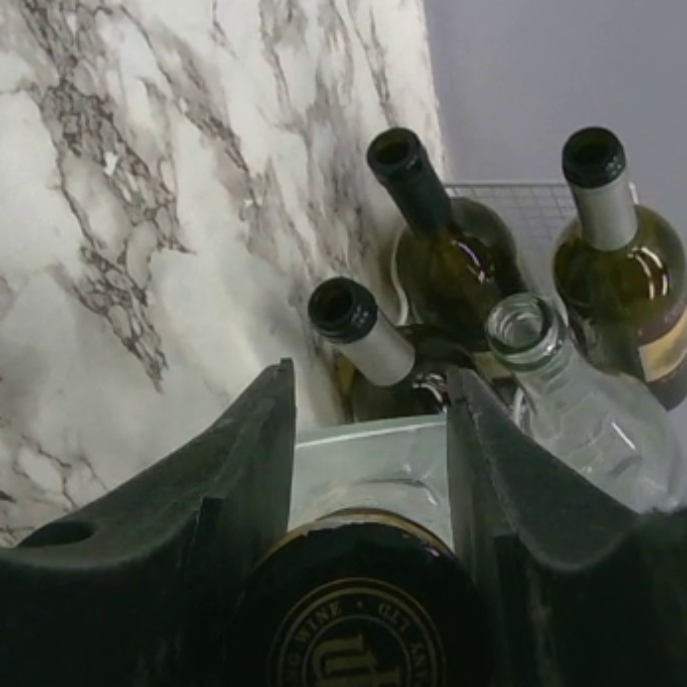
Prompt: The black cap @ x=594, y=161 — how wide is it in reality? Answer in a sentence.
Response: The span of the black cap @ x=594, y=161 from edge to edge is 2.7 cm.

